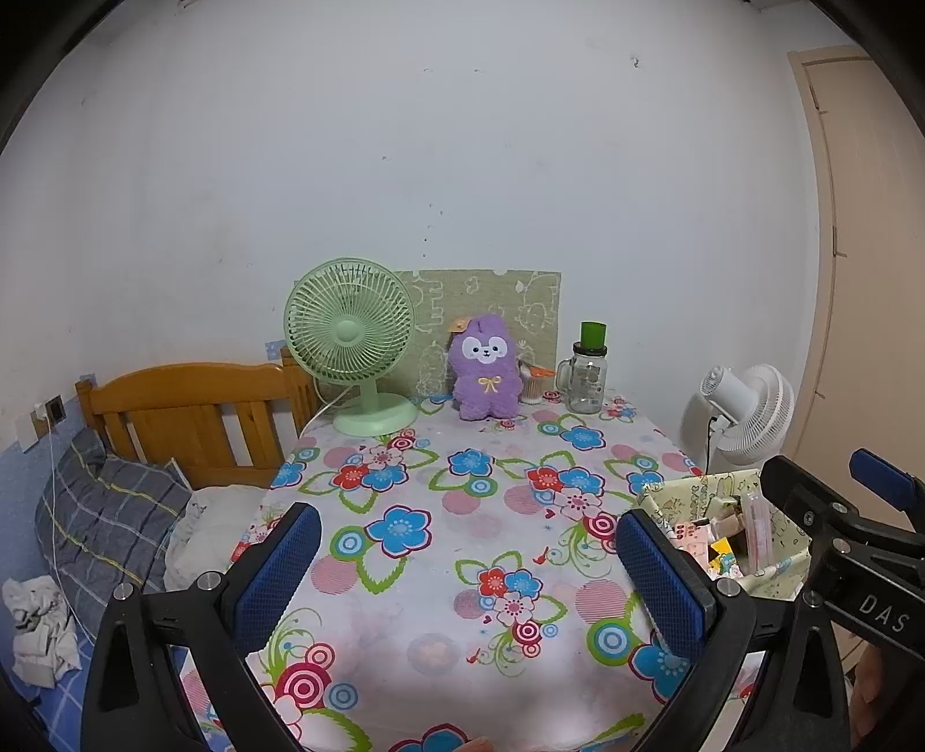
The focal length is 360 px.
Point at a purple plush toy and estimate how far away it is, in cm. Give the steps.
Location: (483, 353)
Edges: (455, 371), (517, 363)
Span in pixels = sqrt((517 - 455)**2 + (371 - 363)**2) = 63 px
Actual span ~ 12.7 cm
Depth = focal length * actual span / span in pixels = 360 * 12.7 / 63 = 72.6 cm
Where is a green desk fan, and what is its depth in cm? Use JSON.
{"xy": [348, 324], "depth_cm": 51.7}
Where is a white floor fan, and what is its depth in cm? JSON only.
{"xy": [750, 427], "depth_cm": 70.0}
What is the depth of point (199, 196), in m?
0.562
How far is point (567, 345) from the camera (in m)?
0.818
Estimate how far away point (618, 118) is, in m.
0.587
